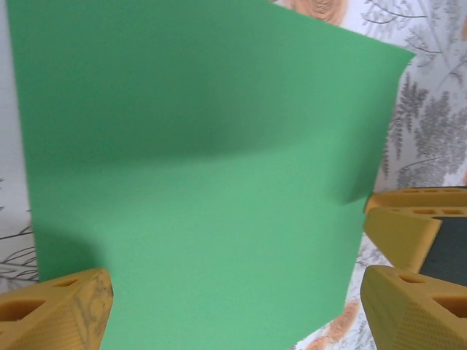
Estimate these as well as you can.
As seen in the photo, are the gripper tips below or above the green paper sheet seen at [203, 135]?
below
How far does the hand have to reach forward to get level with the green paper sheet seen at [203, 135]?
~33 millimetres
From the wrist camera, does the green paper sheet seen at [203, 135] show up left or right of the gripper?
left
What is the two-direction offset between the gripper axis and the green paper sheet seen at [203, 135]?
12 millimetres left; 39 millimetres up
